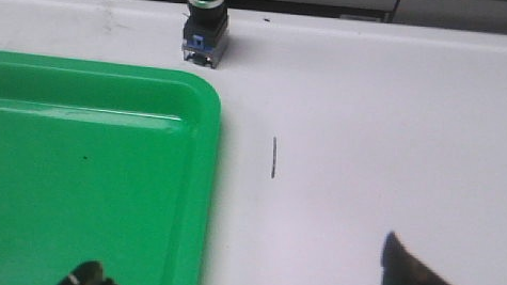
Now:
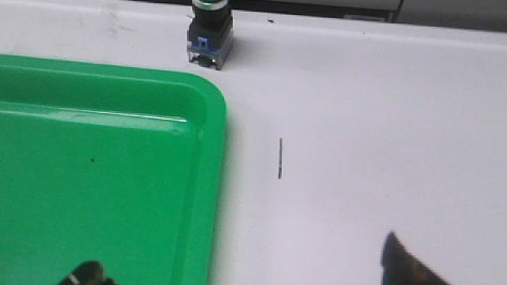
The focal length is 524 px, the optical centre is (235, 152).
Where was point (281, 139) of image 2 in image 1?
[275, 138]
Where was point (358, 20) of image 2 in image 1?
[354, 21]
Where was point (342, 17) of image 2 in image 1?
[338, 17]
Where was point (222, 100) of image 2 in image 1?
[216, 99]
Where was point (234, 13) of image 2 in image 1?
[230, 11]
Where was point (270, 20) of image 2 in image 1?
[266, 19]
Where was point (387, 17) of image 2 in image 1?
[384, 17]
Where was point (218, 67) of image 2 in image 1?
[213, 66]
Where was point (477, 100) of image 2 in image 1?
[472, 102]
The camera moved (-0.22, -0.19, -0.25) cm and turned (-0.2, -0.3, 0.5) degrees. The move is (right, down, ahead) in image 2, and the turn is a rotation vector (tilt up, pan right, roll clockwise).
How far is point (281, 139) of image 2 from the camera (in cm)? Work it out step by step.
Same point in image 1: (275, 138)
Lens distortion: small
Corrected for the turn = (275, 138) rotated by (0.2, 0.3, -0.5) degrees = (278, 136)
Disparity in x = 278 - 281 = -3 px, too small to triangulate
Depth by eye ~ 40.3 cm
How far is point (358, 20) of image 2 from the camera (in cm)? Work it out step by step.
Same point in image 1: (354, 21)
Lens distortion: small
Corrected for the turn = (354, 21) rotated by (0.2, 0.3, -0.5) degrees = (356, 18)
Disparity in x = 356 - 358 = -2 px, too small to triangulate
Depth by eye ~ 49.8 cm
